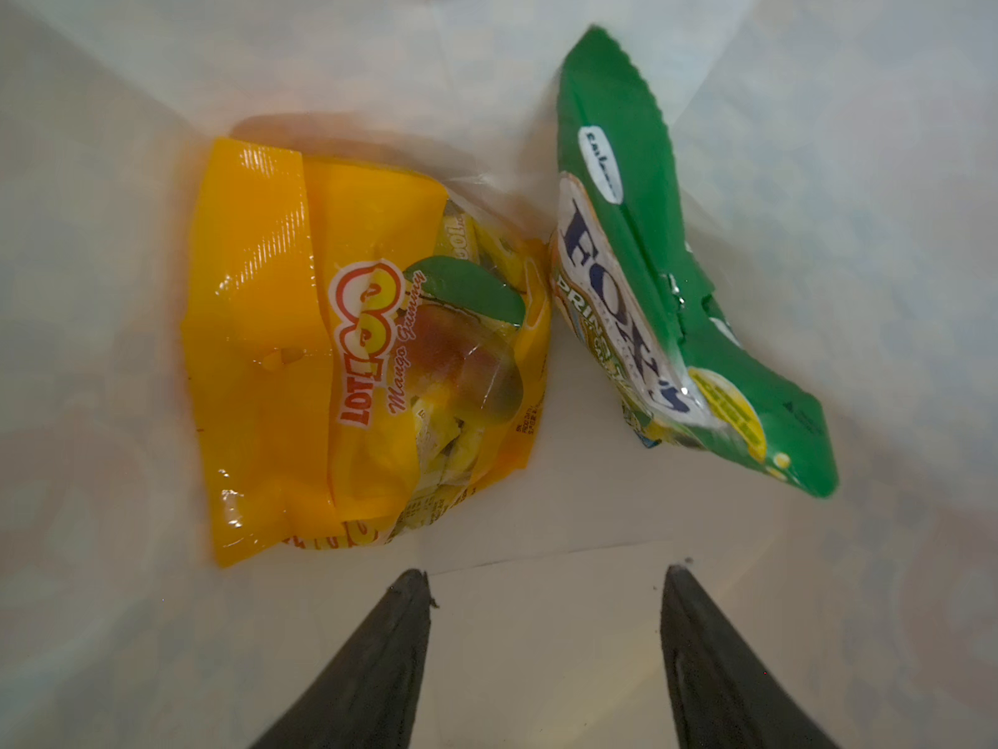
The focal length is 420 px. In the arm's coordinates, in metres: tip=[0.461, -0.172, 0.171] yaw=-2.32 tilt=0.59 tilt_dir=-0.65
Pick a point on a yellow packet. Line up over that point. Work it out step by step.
Yellow packet: pixel (365, 329)
Going straight down, the gripper lands at: (554, 480)
Error right in the picture ~ -0.061 m
Error up in the picture ~ 0.065 m
Picture right, in the arm's axes = (cos(yaw), sin(yaw)) = (cos(-2.32), sin(-2.32)) = (-0.681, -0.732)
Picture up, in the arm's axes = (-sin(yaw), cos(yaw)) = (0.732, -0.681)
Move = error right * picture right + error up * picture up = -0.061 * (-0.681, -0.732) + 0.065 * (0.732, -0.681) = (0.089, 0.000) m
Target = tip + move = (0.461, -0.172) + (0.089, 0.000) = (0.550, -0.172) m
Length of the move = sqrt(0.089**2 + 0.000**2) = 0.089 m
Lined up already (within 0.02 m)? 0.089 >= 0.02, so no
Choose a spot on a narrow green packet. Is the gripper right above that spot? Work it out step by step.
Narrow green packet: pixel (630, 287)
Going straight down, the gripper lands at: (554, 480)
Error right in the picture ~ 0.027 m
Error up in the picture ~ 0.073 m
Picture right, in the arm's axes = (cos(yaw), sin(yaw)) = (cos(-2.32), sin(-2.32)) = (-0.681, -0.732)
Picture up, in the arm's axes = (-sin(yaw), cos(yaw)) = (0.732, -0.681)
Move = error right * picture right + error up * picture up = 0.027 * (-0.681, -0.732) + 0.073 * (0.732, -0.681) = (0.035, -0.069) m
Target = tip + move = (0.461, -0.172) + (0.035, -0.069) = (0.496, -0.241) m
Length of the move = sqrt(0.035**2 + (-0.069)**2) = 0.077 m
Lined up (within 0.02 m)? 0.077 >= 0.02, so no
